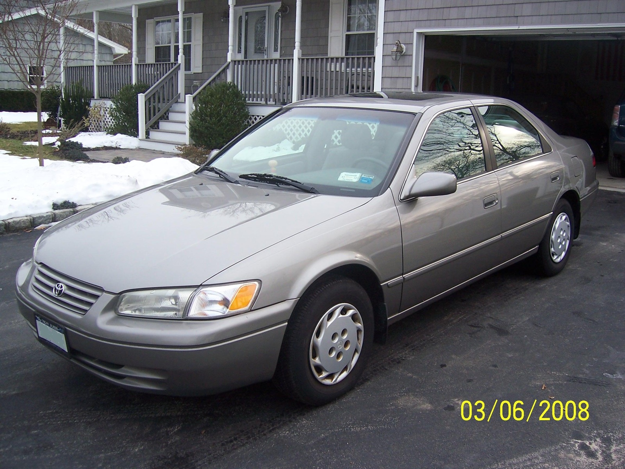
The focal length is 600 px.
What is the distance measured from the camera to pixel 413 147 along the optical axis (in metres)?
3.77

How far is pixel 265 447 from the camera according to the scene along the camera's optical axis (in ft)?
9.37

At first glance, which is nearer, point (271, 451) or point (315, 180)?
point (271, 451)

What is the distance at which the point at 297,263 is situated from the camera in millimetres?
2934

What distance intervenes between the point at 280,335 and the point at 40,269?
1384mm

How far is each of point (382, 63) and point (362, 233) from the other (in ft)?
29.2

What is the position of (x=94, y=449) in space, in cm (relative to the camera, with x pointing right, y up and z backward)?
(-104, -102, -283)

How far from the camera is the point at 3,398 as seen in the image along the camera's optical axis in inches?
129

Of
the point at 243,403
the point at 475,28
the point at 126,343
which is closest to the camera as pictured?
the point at 126,343

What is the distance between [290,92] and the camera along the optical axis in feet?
44.7

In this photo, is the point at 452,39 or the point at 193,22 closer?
the point at 452,39

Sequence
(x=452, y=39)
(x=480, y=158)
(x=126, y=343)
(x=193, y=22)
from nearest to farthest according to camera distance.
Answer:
(x=126, y=343) → (x=480, y=158) → (x=452, y=39) → (x=193, y=22)

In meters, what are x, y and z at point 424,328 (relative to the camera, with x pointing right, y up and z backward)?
(0.81, -0.68, -4.29)

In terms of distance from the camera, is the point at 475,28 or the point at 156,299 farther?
the point at 475,28

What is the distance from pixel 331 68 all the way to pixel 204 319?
10.5m

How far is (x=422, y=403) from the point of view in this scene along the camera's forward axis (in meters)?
3.27

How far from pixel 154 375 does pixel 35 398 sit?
1.04 meters

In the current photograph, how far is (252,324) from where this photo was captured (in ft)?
8.99

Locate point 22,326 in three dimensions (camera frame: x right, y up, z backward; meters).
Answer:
(-2.08, -0.66, -4.28)

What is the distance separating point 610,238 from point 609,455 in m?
4.46

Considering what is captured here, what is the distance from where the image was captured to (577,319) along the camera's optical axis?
4438 mm

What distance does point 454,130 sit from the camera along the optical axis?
4.21 m

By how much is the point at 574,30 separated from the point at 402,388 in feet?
27.2
